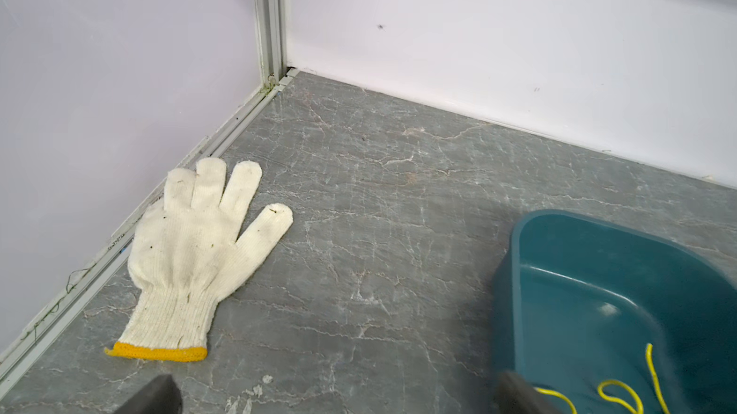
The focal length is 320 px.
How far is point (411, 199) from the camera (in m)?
0.355
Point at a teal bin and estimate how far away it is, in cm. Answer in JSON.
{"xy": [599, 290], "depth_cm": 28.8}
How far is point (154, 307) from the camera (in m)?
0.255
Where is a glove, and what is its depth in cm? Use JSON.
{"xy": [190, 262], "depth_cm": 28.2}
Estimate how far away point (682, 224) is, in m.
0.355
